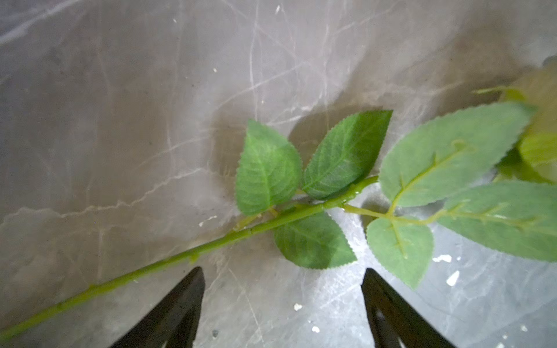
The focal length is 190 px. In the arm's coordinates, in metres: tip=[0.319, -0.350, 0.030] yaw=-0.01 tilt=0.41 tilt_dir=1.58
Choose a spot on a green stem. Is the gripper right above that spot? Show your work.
Green stem: pixel (304, 212)
Where the gripper would land: (280, 257)
Gap right in the picture ≈ 0.014 m
Gap up in the picture ≈ 0.025 m
Picture right, in the arm's axes = (cos(yaw), sin(yaw)) = (cos(-0.01), sin(-0.01)) = (1.000, -0.010)
Picture up, in the arm's axes = (-sin(yaw), cos(yaw)) = (0.010, 1.000)
Move = gap right × picture right + gap up × picture up = 0.014 × (1.000, -0.010) + 0.025 × (0.010, 1.000) = (0.014, 0.025) m
Goal = tip + move = (0.319, -0.350) + (0.014, 0.025) = (0.333, -0.325) m
Distance to move = √(0.014² + 0.025²) = 0.029 m
Lined up (within 0.02 m)? 0.029 ≥ 0.02, so no
